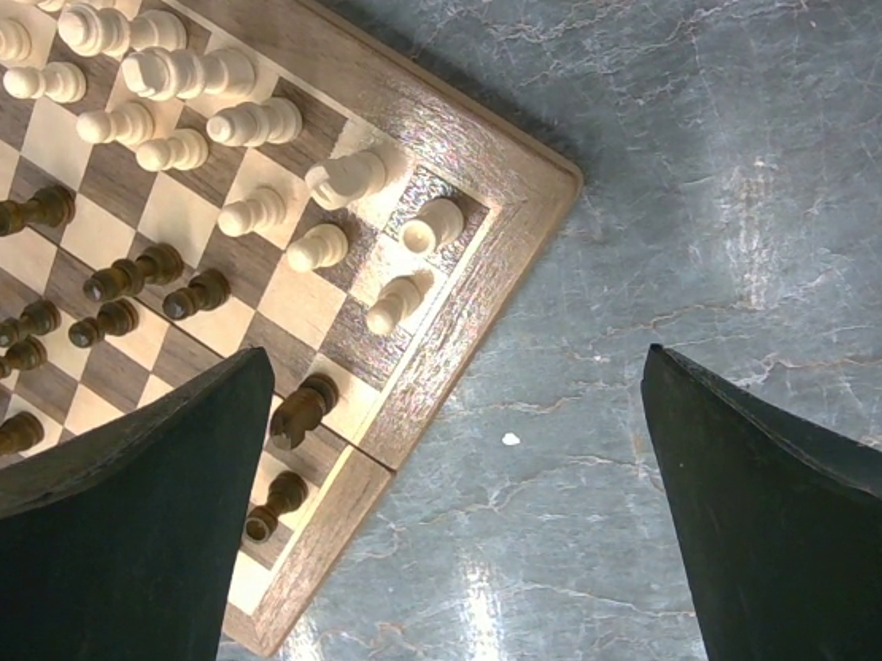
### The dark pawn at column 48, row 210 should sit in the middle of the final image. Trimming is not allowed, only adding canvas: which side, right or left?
left

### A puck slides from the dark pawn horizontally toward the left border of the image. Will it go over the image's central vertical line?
no

